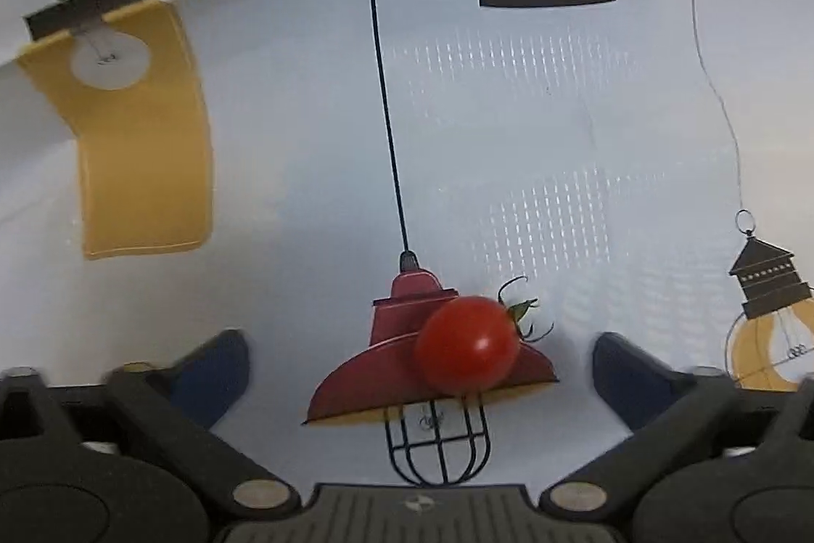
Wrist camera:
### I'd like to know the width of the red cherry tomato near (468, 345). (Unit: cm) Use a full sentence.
The red cherry tomato near (468, 345) is roughly 3cm across.

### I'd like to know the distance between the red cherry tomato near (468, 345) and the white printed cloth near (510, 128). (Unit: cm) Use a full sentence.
The straight-line distance between the red cherry tomato near (468, 345) and the white printed cloth near (510, 128) is 8cm.

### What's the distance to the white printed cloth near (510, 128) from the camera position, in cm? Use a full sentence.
The z-distance from the camera to the white printed cloth near (510, 128) is 20cm.

